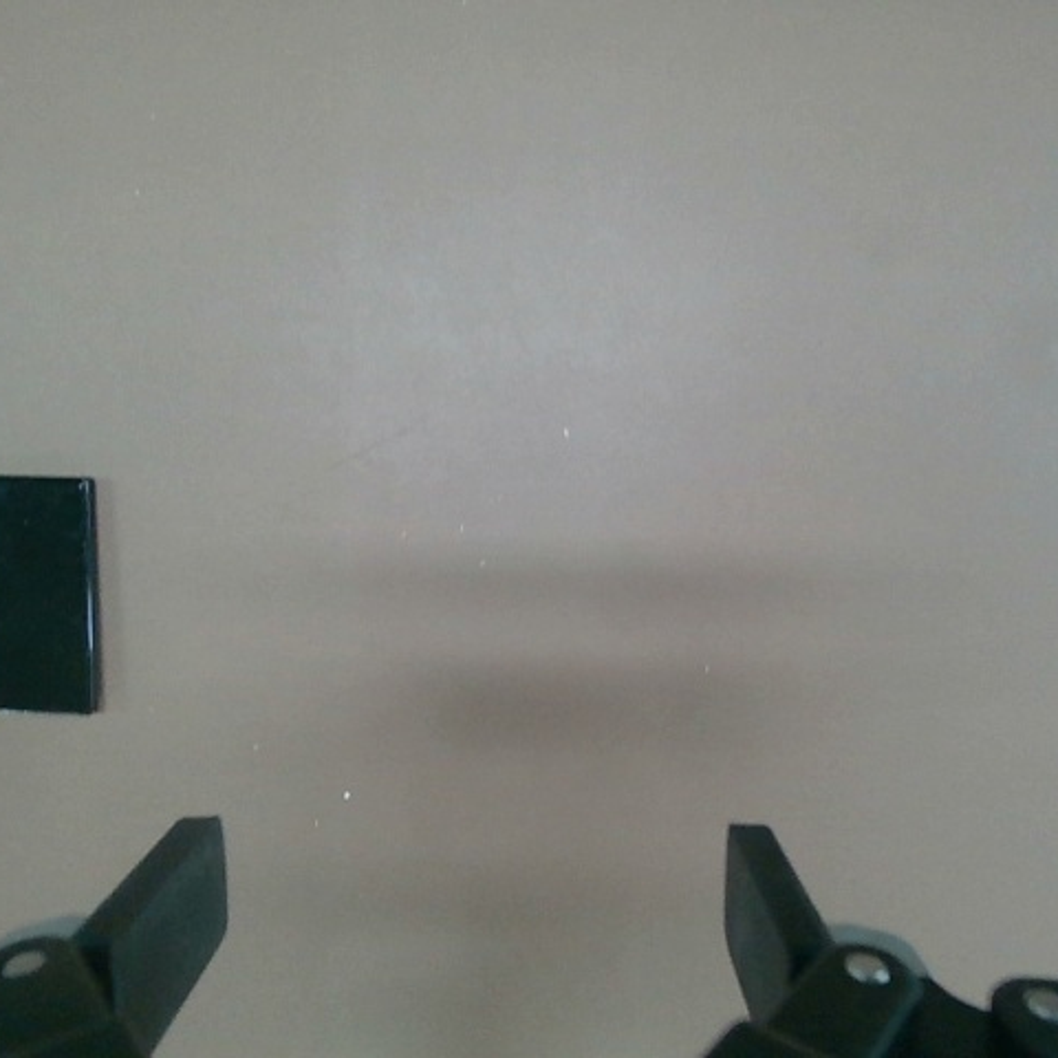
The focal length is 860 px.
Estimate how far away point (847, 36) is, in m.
0.518
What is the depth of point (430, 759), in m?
0.573
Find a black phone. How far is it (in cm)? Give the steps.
Pixel: (38, 519)
Edge pixels: (36, 477), (43, 711)
Size in the image = sqrt((43 - 36)^2 + (711 - 477)^2) = 234 px
Physical size ≈ 15.6 cm
Distance from the camera = focal length * physical size / size in the image = 860 * 15.6 / 234 = 57.3 cm
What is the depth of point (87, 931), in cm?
11.5
